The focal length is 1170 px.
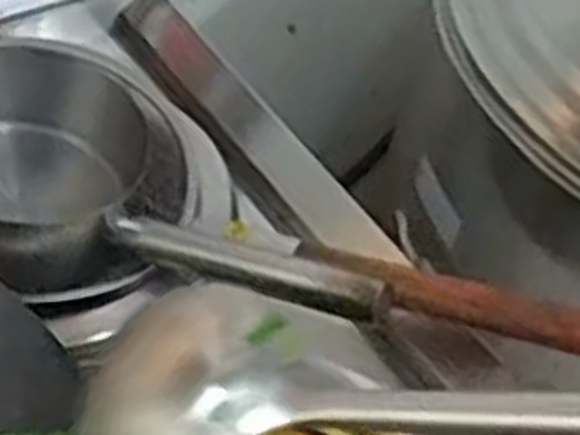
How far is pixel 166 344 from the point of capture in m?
0.53

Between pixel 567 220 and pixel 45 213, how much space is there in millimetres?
423

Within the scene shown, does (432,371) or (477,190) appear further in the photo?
(477,190)

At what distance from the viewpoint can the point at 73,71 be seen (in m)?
0.92

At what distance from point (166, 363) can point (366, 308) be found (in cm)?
22.3

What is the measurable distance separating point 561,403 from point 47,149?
0.55m

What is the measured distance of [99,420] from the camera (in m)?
0.53

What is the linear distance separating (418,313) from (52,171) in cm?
31.5

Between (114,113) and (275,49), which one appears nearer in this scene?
(114,113)

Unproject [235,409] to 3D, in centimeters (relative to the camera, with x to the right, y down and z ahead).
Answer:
(-2.3, 8.1, 48.7)

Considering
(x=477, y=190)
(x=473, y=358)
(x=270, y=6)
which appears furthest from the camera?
(x=270, y=6)

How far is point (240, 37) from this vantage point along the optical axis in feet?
4.05

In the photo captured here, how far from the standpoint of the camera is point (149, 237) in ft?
2.63

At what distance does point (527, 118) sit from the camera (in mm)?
865

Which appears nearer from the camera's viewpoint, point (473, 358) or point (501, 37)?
point (473, 358)

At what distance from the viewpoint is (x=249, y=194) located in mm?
927

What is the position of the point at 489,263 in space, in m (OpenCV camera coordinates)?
(0.173, 0.040, 1.026)

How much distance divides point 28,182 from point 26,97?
66mm

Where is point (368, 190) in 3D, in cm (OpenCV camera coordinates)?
(7.2, -2.4, 107.8)

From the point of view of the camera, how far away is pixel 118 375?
0.54 metres

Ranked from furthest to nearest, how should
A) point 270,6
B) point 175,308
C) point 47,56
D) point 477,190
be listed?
point 270,6 → point 477,190 → point 47,56 → point 175,308

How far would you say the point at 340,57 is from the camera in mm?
1313

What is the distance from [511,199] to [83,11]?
0.41 metres
